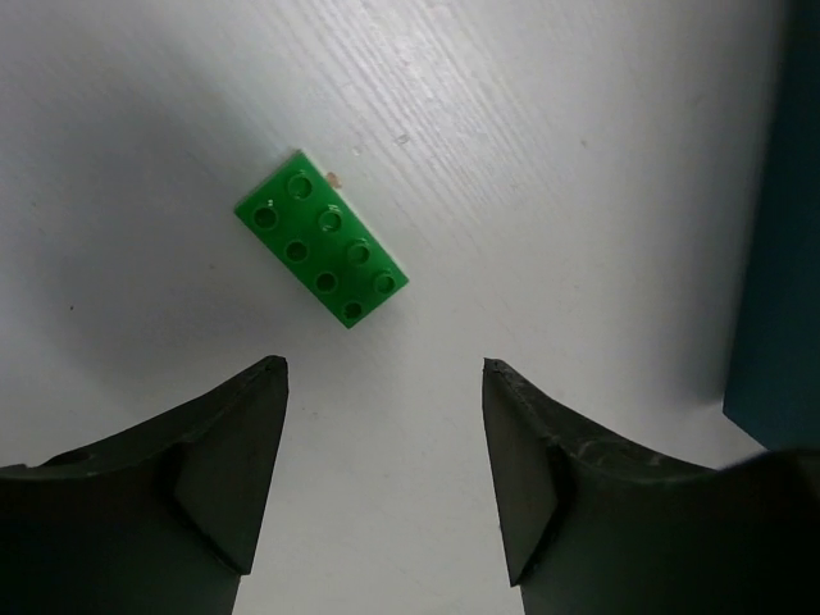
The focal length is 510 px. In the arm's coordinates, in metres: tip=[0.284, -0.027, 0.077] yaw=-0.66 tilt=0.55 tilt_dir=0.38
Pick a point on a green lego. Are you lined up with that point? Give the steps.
Green lego: at (324, 256)
Going straight down, the gripper lands at: (347, 302)
Error right in the picture ≈ -0.008 m
Error up in the picture ≈ 0.019 m
Picture right, in the arm's axes = (cos(yaw), sin(yaw)) = (cos(-0.66), sin(-0.66)) = (0.790, -0.613)
Picture up, in the arm's axes = (-sin(yaw), cos(yaw)) = (0.613, 0.790)
Move = error right * picture right + error up * picture up = -0.008 * (0.790, -0.613) + 0.019 * (0.613, 0.790) = (0.005, 0.020) m
Goal = tip + move = (0.284, -0.027) + (0.005, 0.020) = (0.289, -0.007) m
Distance to move = sqrt(0.005^2 + 0.020^2) = 0.021 m
Lined up (within 0.02 m)? 0.021 >= 0.02, so no
